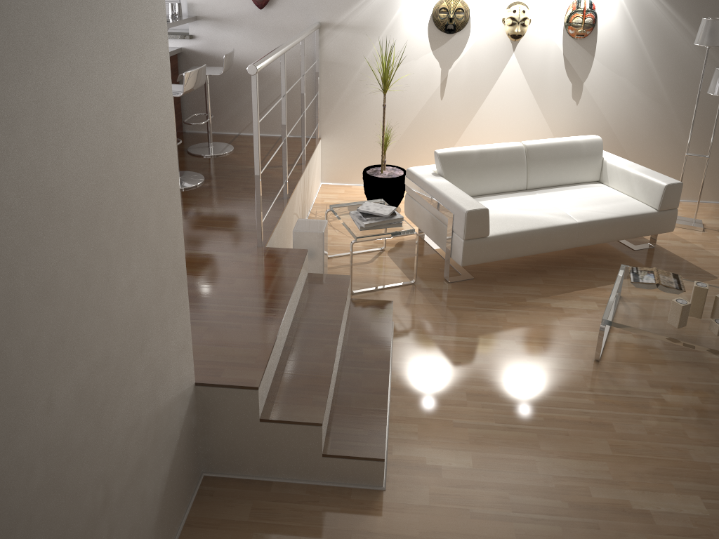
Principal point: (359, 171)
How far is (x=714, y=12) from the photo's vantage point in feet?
16.6

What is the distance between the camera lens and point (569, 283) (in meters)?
4.12

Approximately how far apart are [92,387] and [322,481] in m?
1.29

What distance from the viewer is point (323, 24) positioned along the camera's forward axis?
5360 millimetres

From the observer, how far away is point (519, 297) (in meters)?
3.93

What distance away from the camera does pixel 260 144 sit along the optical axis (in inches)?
214

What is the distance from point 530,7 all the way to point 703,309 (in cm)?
287

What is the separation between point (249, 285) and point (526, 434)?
1491 millimetres

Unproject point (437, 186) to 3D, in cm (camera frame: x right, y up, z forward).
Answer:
(53, -10, 418)

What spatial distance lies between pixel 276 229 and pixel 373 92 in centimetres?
209

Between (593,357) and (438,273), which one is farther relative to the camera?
(438,273)

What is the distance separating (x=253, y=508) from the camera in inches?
94.1

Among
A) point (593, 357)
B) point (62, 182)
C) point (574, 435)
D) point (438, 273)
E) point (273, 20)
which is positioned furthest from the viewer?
point (273, 20)

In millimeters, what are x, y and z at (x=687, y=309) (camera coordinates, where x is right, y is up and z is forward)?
(1692, -715, 3170)

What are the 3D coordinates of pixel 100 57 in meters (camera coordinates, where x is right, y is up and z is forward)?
(-0.65, 0.28, 1.54)

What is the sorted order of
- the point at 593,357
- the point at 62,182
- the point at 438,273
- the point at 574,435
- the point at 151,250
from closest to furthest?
the point at 62,182
the point at 151,250
the point at 574,435
the point at 593,357
the point at 438,273

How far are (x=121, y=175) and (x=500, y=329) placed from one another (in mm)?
2579

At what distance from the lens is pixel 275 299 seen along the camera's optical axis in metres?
2.99

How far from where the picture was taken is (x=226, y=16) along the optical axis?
5405 mm

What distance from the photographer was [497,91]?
214 inches

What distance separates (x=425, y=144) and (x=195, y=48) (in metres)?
2.25

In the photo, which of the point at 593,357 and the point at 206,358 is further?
the point at 593,357
